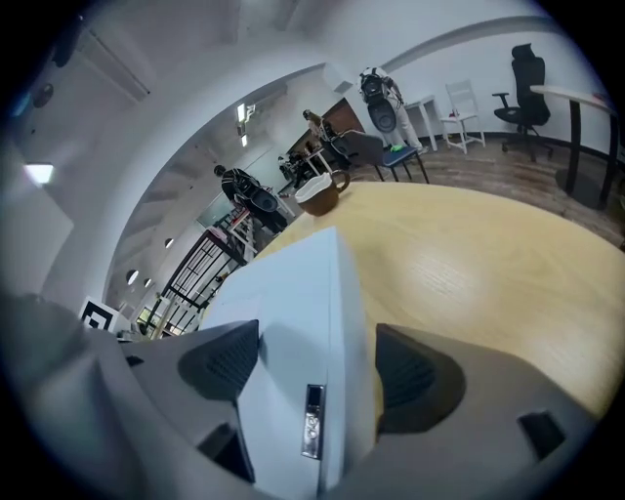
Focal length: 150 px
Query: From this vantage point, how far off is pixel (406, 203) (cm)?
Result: 20
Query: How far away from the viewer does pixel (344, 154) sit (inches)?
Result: 116
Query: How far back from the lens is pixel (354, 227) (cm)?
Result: 24
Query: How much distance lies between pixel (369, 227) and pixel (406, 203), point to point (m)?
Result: 0.07
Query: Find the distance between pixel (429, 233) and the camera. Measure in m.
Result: 0.15
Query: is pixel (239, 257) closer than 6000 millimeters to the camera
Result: Yes.
